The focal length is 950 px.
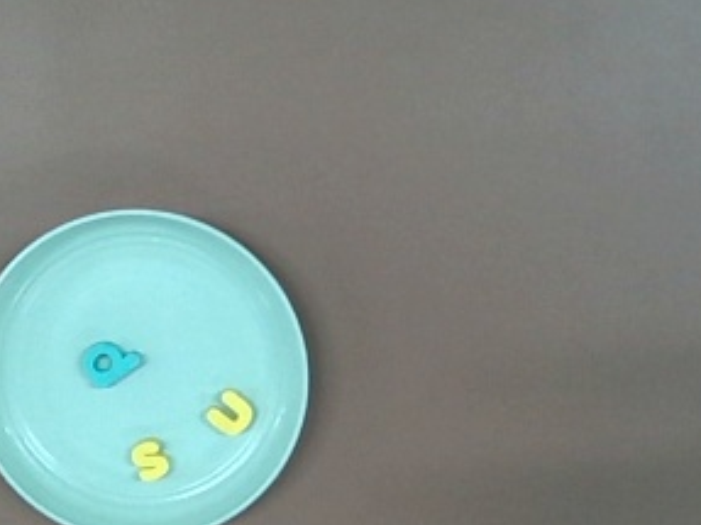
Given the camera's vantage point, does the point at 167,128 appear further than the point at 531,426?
No

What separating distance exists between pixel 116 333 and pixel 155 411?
2.09 inches

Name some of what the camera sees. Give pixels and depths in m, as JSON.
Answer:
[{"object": "green plate", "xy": [59, 279], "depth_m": 0.541}]

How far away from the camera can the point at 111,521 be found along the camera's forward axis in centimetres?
55.3

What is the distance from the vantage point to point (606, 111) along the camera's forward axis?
57.6cm

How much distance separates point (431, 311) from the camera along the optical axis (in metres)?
0.58

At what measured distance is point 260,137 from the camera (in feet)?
1.82

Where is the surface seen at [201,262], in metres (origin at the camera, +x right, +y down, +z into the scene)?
(-0.088, 0.000, 0.548)

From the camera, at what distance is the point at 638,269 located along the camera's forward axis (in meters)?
0.59

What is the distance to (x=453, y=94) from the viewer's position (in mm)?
566

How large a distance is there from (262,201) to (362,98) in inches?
3.25

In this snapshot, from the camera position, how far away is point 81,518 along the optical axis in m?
0.55

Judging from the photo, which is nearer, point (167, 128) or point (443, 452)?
point (167, 128)

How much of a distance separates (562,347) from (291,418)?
0.17 metres

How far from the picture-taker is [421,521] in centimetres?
58.8

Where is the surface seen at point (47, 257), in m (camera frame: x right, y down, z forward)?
(-0.176, -0.003, 0.534)

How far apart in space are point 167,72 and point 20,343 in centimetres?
18.1

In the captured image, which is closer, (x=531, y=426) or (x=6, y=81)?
(x=6, y=81)
